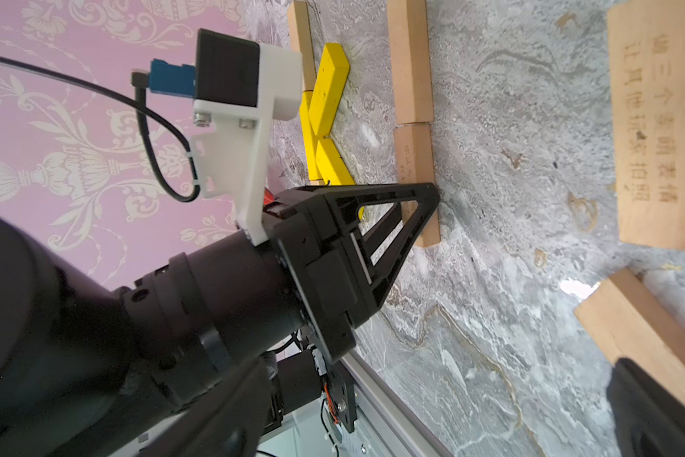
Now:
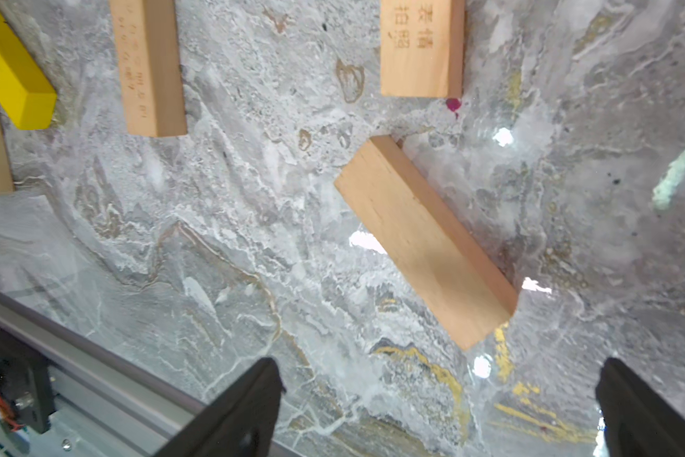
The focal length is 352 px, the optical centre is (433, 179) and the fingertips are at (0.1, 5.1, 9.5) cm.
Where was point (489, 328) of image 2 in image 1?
out of view
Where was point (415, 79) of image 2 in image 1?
[659, 230]
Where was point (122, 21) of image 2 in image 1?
[403, 167]
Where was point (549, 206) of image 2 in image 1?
out of view
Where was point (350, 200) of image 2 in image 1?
[591, 331]
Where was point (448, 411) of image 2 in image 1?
out of view
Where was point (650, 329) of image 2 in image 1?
out of view
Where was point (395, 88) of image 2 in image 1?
[636, 236]
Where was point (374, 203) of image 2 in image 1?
[617, 340]
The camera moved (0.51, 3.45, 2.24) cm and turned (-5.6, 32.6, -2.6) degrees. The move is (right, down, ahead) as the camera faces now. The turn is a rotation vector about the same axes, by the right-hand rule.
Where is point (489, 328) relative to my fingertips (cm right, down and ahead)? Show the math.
In image 1: out of view, so can't triangulate
Depth ≈ 11.9 cm
Right of the camera ≈ 1.9 cm
Down from the camera ≈ 4.7 cm
From the fingertips = (right, down, depth) - fingertips = (1.9, 4.7, 11.9) - (0.1, 5.1, 9.5) = (1.8, -0.4, 2.4) cm
Between the fingers? no
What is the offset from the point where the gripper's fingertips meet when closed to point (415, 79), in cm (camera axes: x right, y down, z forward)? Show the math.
In image 1: (659, 230)
Lens distortion: small, but non-square pixels can throw off triangulation
Depth ≈ 11.3 cm
Right of the camera ≈ -0.6 cm
Down from the camera ≈ -3.0 cm
From the fingertips = (right, down, depth) - fingertips = (-0.6, -3.0, 11.3) - (0.1, 5.1, 9.5) = (-0.7, -8.1, 1.8) cm
Between the fingers? no
